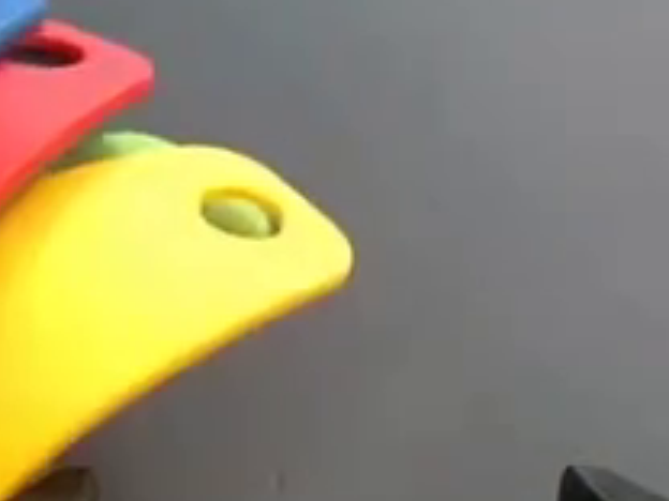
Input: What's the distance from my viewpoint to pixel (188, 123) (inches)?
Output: 7.0 in.
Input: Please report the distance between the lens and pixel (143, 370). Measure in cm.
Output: 9.6 cm, roughly.
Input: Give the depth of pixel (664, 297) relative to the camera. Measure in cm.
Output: Maybe 16.5 cm.
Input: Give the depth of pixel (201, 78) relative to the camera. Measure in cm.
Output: I'd say 18.1 cm.
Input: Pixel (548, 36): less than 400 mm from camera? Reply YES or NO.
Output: YES
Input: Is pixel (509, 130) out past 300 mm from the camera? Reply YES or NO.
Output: NO
